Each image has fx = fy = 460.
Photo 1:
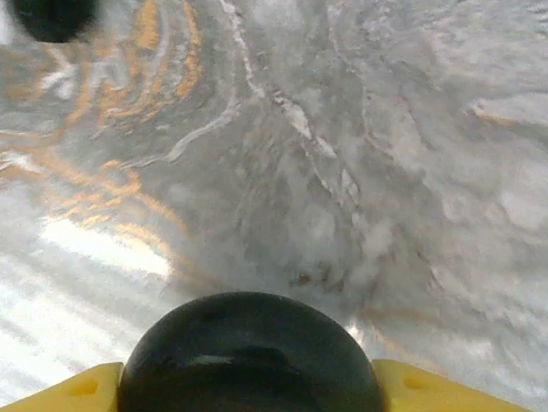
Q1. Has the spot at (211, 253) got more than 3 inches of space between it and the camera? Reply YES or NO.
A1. YES

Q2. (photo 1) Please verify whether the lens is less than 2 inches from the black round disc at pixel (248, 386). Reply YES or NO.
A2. NO

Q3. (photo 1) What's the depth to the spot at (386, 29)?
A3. It's roughly 3.5 inches from the lens.

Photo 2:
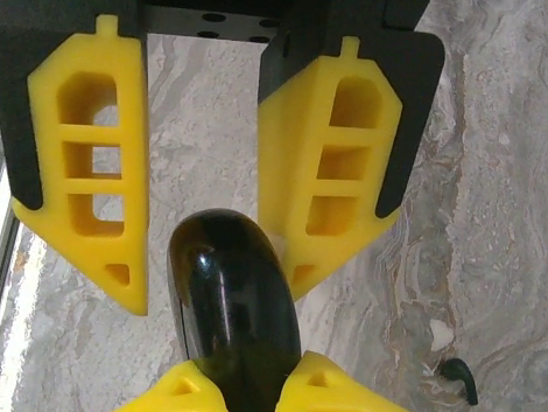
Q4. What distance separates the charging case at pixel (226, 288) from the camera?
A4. 3.2 inches from the camera.

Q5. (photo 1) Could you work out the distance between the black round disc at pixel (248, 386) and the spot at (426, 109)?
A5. Straight line: 2.5 inches.

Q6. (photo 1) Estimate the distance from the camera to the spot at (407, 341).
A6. Maybe 4.3 inches.

